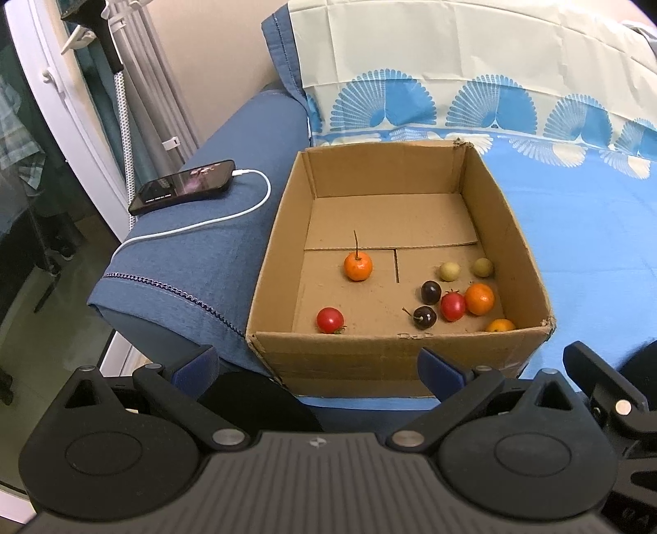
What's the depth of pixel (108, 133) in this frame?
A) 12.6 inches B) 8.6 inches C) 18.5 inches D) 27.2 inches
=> D
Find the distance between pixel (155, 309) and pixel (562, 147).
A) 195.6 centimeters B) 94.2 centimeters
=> B
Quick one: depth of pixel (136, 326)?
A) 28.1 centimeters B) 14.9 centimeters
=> A
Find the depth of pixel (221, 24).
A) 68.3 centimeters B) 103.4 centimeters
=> A
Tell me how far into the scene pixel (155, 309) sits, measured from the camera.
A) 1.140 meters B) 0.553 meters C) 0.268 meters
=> C
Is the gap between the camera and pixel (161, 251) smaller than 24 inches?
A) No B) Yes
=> B
